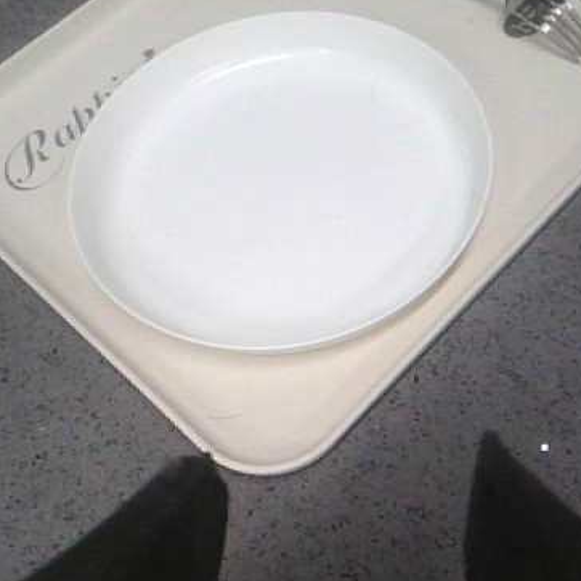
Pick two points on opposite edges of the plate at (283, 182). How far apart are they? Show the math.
Actual span ≈ 18.4 cm
Opposite edges: (71, 181), (490, 181)
Span in the image = 490 - 71 = 419 px
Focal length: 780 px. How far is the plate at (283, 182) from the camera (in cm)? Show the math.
Distance = focal length × actual span / span in the image = 780 × 18.4 / 419 = 34.3 cm
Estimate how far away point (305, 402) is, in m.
0.31
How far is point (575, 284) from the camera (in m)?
0.32
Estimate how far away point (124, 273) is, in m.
0.34
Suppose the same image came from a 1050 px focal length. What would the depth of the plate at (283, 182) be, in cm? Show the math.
Distance = focal length × actual span / span in the image = 1050 × 18.4 / 419 = 46.1 cm
